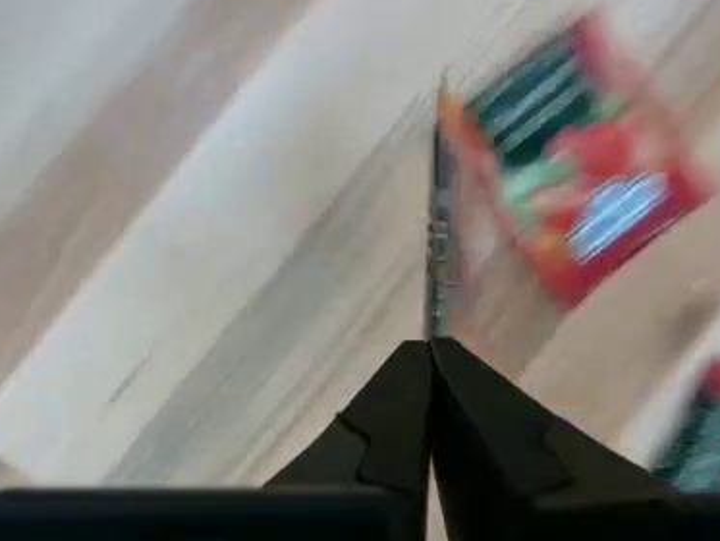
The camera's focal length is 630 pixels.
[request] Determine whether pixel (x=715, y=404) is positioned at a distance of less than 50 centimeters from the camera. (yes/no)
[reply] yes
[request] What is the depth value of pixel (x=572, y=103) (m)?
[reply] around 0.201 meters
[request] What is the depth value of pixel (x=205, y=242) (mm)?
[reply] around 201 millimeters
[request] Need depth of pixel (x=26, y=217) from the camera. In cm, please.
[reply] around 19.5 centimeters
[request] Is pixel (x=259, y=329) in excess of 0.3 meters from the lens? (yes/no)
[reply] no
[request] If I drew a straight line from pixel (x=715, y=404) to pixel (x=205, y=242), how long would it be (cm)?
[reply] around 18.5 centimeters
